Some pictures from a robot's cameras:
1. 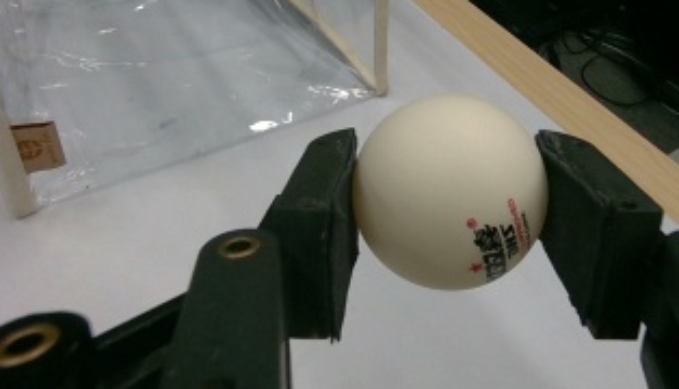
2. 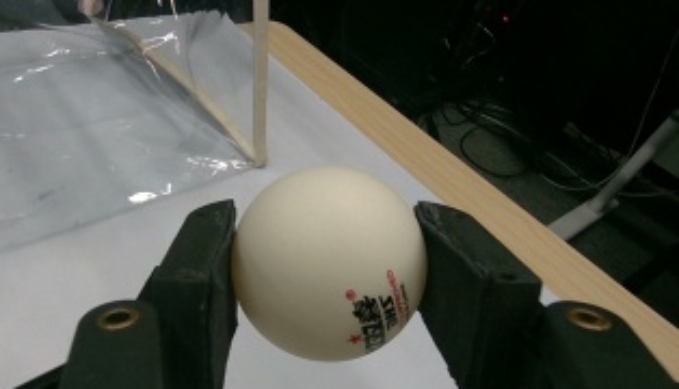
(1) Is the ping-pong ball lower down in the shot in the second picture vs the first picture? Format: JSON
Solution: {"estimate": "yes"}
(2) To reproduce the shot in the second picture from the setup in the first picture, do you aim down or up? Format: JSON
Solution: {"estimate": "up"}
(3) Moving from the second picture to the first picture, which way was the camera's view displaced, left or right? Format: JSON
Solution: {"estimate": "left"}
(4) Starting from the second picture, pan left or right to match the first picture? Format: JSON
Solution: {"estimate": "left"}
